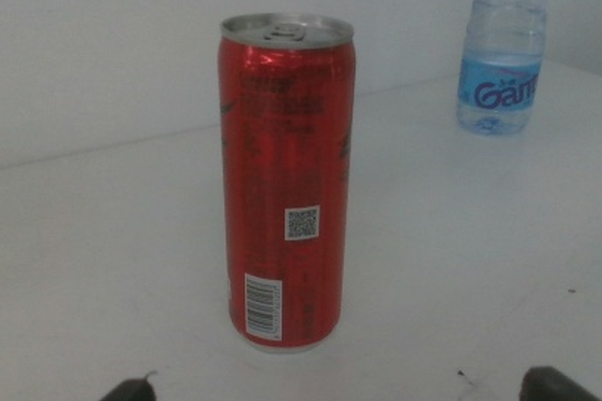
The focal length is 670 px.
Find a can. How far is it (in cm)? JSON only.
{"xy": [284, 179], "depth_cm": 27.7}
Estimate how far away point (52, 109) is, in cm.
51.8
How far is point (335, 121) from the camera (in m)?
0.272
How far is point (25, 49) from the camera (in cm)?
48.7
